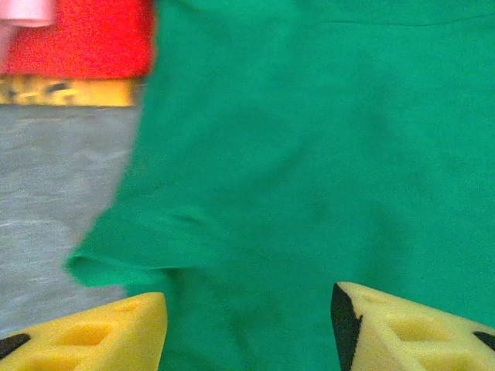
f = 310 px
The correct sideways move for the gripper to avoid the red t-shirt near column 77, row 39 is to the right.
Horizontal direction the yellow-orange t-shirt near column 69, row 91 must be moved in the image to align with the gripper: right.
